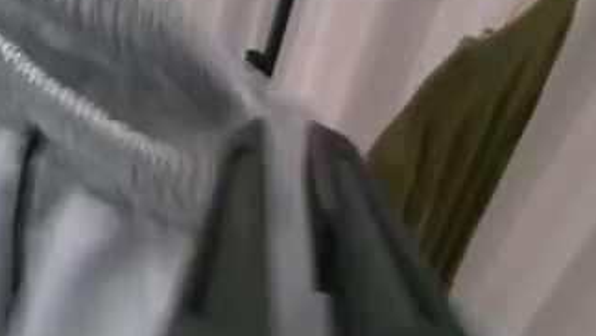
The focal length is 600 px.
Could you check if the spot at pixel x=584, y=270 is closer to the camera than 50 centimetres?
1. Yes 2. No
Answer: 2.
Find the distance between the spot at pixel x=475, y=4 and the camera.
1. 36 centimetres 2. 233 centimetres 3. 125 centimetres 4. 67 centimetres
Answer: 3.
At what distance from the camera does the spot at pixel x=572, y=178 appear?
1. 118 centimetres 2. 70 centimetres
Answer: 1.
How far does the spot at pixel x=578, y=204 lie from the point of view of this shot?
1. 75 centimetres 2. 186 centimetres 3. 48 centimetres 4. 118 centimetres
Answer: 4.
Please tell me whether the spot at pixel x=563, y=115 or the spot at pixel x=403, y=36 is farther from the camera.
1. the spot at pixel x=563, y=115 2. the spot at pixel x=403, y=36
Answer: 2.
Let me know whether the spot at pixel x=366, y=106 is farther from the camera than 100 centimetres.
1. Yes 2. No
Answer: 1.
